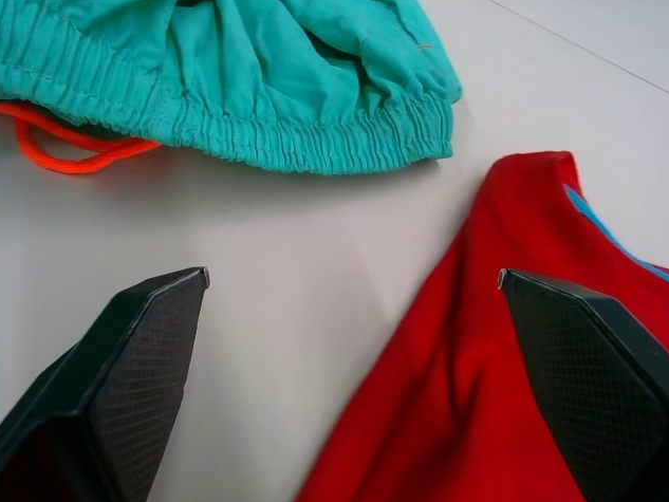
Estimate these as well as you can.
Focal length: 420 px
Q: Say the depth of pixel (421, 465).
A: Pixel (421, 465) sits about 11.8 centimetres away.
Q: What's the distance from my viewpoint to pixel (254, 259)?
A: The depth is 14.8 centimetres.
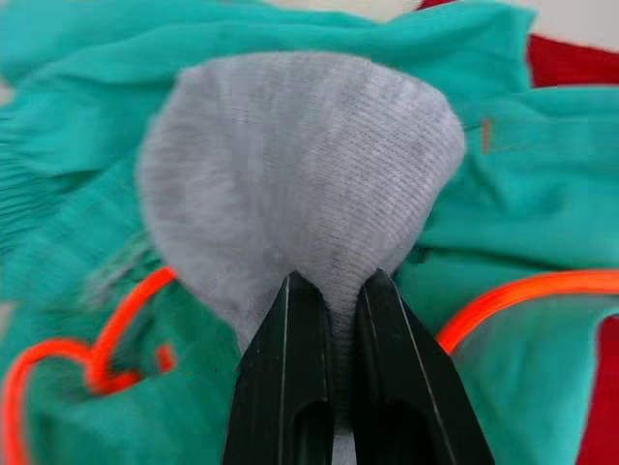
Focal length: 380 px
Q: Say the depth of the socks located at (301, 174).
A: The socks located at (301, 174) sits about 7.5 centimetres away.
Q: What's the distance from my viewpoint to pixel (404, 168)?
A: The depth is 7.2 centimetres.
